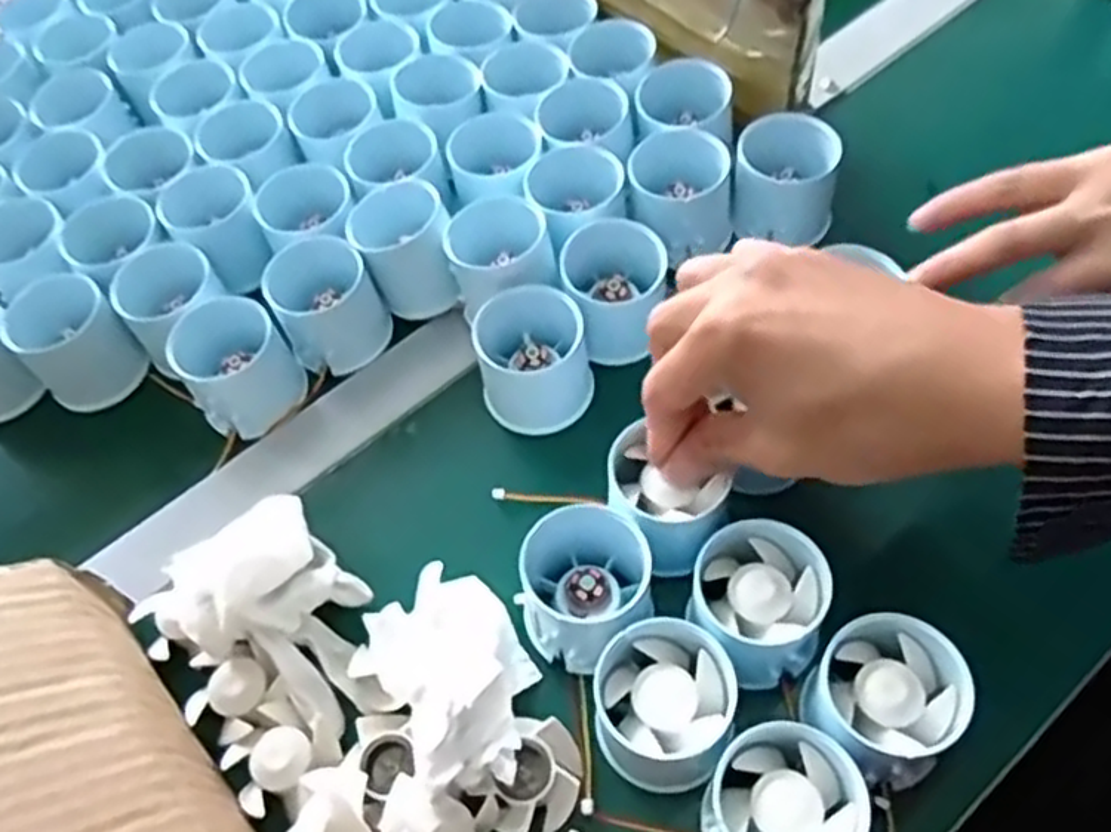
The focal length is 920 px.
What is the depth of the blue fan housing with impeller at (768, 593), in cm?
37.1
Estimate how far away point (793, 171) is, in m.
0.467
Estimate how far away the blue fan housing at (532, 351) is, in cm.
44.7
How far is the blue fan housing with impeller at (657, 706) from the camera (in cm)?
35.7
